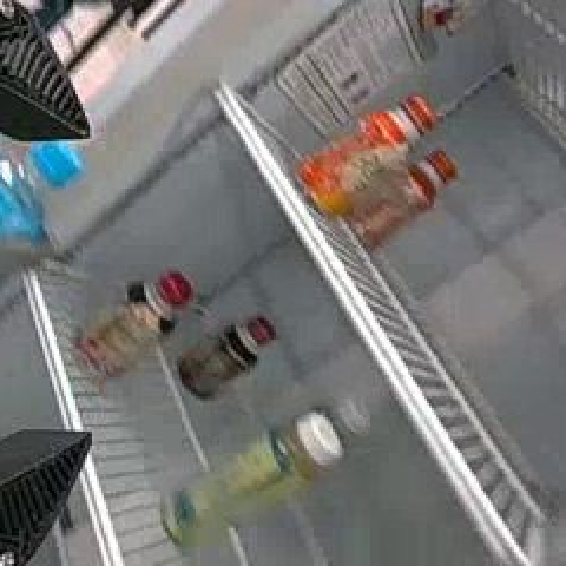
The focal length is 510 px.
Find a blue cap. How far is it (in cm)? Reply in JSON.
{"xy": [55, 159], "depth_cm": 48.0}
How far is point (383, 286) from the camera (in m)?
0.53
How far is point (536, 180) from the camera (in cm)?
66.6
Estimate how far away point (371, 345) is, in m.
0.35
